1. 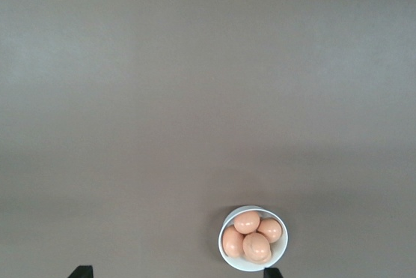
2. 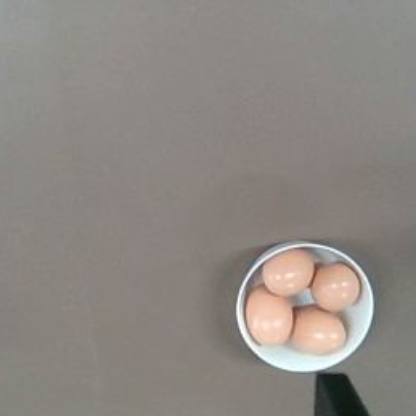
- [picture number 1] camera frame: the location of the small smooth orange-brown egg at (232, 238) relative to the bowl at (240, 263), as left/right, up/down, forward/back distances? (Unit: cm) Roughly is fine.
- left by 2 centimetres; up by 5 centimetres; back by 1 centimetre
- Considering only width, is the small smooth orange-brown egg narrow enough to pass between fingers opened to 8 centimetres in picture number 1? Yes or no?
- yes
